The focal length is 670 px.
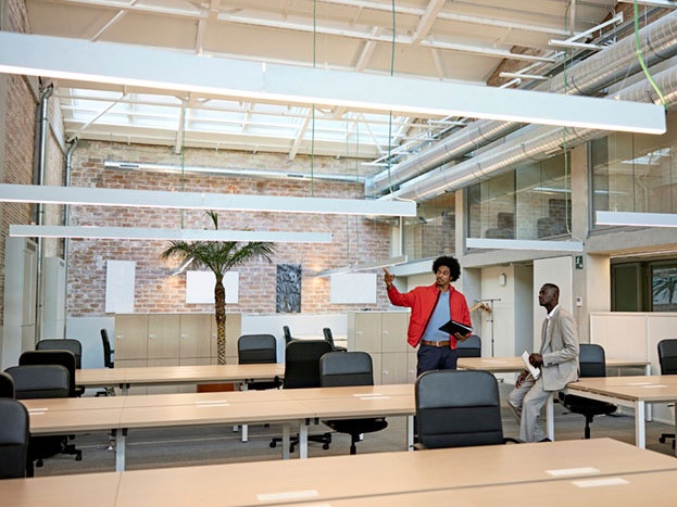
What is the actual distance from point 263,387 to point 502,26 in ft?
17.3

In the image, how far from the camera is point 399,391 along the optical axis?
5.26 meters

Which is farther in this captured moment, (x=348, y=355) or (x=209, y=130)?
(x=209, y=130)

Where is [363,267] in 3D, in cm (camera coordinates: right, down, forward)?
(38, 21, 1017)

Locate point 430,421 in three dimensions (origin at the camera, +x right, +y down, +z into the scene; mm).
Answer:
(499, 909, 3622)

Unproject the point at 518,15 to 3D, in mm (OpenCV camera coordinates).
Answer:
(2243, -2959, 8317)

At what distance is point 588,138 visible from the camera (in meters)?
7.79

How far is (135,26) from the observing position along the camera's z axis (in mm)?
9342

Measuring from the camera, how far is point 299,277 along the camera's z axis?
14.6m

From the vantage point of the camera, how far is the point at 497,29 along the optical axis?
28.6 feet

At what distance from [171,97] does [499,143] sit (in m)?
6.11

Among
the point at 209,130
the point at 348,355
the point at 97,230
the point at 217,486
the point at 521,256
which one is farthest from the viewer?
the point at 209,130

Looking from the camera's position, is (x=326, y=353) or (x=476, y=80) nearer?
(x=326, y=353)

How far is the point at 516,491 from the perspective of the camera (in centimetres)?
264

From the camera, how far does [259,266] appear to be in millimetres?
14387

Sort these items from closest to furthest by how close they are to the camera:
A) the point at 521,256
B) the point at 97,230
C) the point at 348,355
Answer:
the point at 348,355 < the point at 97,230 < the point at 521,256

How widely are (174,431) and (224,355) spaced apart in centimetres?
264

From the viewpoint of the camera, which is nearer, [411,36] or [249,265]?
[411,36]

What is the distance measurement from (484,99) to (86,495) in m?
2.47

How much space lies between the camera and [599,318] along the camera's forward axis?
354 inches

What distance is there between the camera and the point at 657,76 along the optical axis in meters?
6.60

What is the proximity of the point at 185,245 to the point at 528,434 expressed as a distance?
6.45m

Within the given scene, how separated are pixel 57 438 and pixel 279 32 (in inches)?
260
